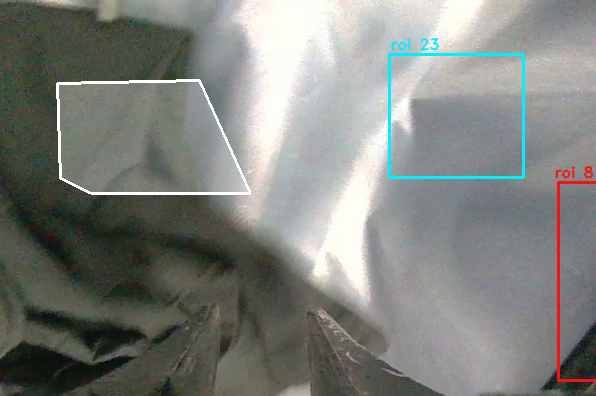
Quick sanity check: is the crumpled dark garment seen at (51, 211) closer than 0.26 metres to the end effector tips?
Yep.

